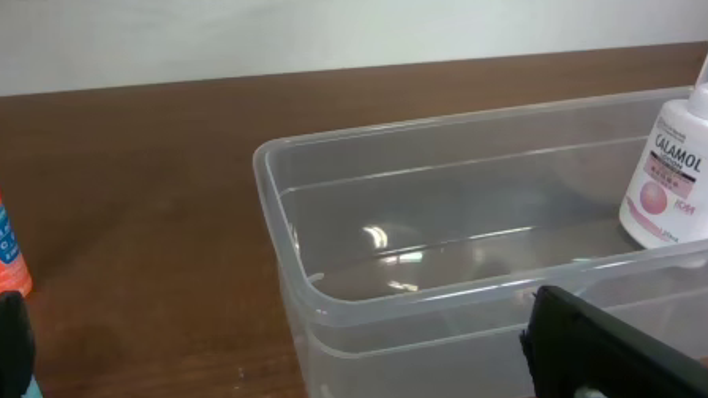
- If a hook dragged the small bottle at column 705, row 149 horizontally until it reached the nearer side edge of the picture, would it move left or right?
- right
- After mirroring the image left-to-right, on which side of the gripper, left or right, would the small bottle at column 705, row 149 sit?
- left
